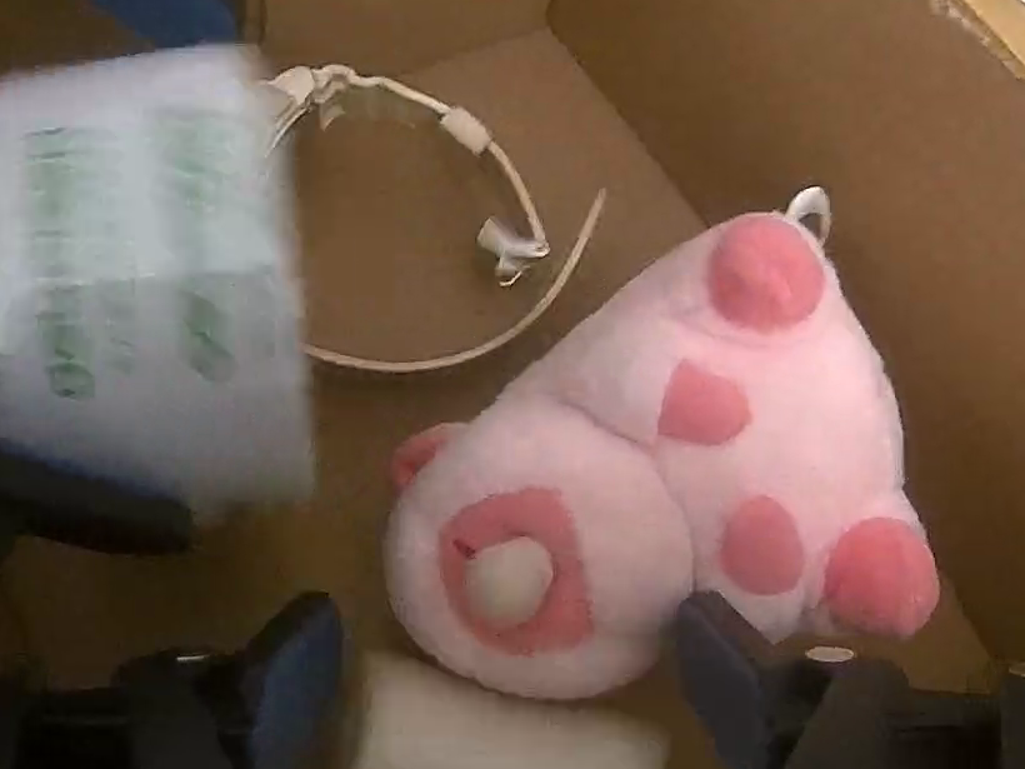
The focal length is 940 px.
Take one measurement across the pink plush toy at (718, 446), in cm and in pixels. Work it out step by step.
Actual size ≈ 9.4 cm
Opposite edges: (397, 507), (898, 412)
Size in the image = √((898 − 397)² + (507 − 412)²) = 510 px
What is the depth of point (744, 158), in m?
0.222
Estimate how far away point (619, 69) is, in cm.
25.4
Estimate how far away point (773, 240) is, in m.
0.156
